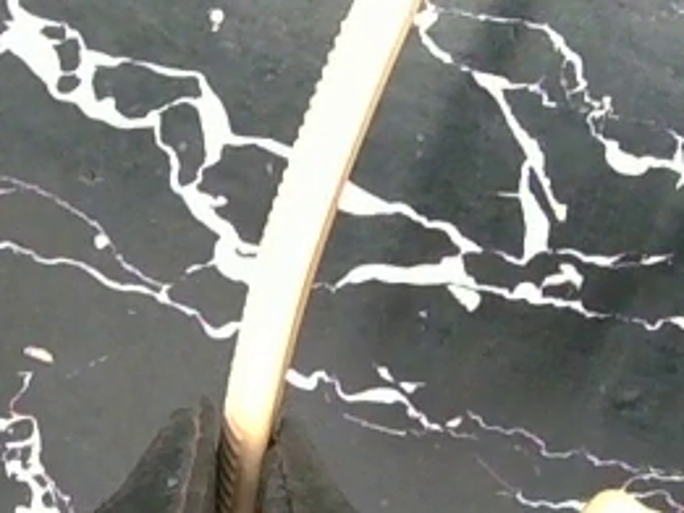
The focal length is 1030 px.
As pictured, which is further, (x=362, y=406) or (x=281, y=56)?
(x=362, y=406)

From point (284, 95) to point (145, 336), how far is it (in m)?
0.07

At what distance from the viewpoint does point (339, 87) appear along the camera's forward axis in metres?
0.12

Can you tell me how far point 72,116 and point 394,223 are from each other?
79 mm

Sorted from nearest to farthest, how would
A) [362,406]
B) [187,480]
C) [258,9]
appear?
[187,480]
[258,9]
[362,406]

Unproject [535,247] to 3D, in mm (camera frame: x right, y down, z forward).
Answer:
(42, -2, 231)

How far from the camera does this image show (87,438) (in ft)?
0.87

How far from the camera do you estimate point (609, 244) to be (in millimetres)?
228

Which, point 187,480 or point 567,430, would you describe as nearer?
point 187,480

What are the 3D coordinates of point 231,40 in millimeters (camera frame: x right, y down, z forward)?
(-24, -47, 227)

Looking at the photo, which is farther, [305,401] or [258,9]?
[305,401]

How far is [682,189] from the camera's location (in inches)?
8.73

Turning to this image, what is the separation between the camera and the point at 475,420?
0.24 metres

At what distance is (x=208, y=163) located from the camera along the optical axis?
237 mm

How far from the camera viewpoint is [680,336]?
0.759 feet

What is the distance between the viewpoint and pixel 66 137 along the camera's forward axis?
240 mm

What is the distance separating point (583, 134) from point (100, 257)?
115mm

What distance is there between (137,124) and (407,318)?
77 mm

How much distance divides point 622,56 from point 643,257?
4.3 centimetres

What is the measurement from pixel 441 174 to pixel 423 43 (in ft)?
0.09

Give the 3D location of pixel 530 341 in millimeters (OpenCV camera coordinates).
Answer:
(42, 20, 237)

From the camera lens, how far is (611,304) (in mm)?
232

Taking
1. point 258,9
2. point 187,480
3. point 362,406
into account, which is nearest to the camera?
point 187,480
